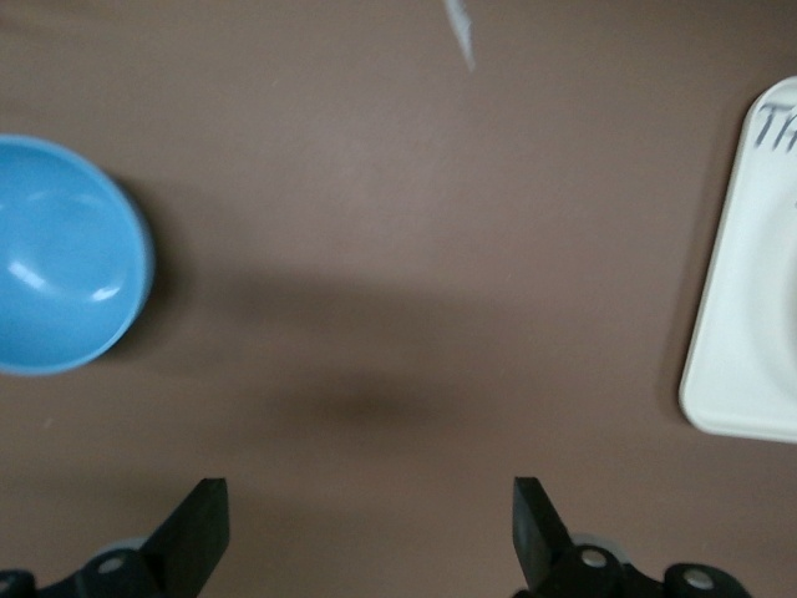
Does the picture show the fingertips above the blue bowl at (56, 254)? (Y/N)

N

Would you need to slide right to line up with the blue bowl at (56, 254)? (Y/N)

N

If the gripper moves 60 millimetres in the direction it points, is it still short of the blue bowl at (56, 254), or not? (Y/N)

Y

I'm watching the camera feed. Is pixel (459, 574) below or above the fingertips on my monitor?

below

